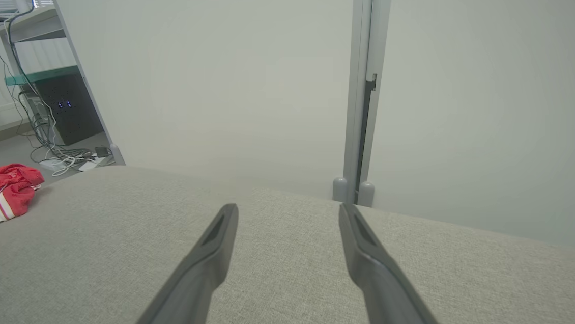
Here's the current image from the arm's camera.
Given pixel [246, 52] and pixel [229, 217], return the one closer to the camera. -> Pixel [229, 217].
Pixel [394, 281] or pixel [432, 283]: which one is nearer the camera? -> Pixel [394, 281].
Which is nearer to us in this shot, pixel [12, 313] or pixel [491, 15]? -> Pixel [12, 313].
